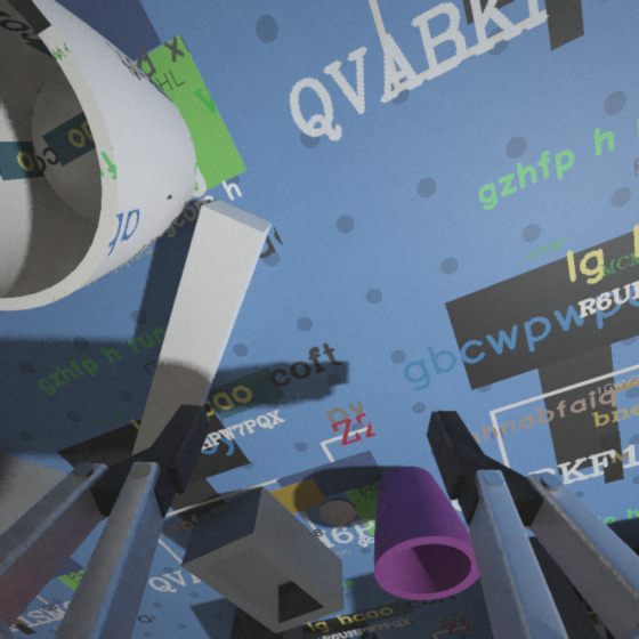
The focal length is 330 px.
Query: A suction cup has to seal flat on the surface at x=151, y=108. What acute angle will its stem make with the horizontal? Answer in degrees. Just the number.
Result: 4
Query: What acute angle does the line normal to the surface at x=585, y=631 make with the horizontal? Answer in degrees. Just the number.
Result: 0
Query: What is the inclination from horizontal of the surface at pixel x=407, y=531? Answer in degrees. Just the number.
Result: 84
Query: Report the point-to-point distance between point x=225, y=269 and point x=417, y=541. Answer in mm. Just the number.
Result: 132
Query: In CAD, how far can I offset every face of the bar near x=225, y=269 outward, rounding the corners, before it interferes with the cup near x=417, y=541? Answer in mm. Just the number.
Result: 96
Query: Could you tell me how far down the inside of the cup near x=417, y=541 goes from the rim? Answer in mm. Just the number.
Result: 35
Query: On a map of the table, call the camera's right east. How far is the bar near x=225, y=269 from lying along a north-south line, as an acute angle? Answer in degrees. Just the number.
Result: 23
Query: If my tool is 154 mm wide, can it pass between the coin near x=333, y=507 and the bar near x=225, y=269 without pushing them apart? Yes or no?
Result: No.
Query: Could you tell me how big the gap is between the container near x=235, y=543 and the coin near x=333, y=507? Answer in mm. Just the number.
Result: 13
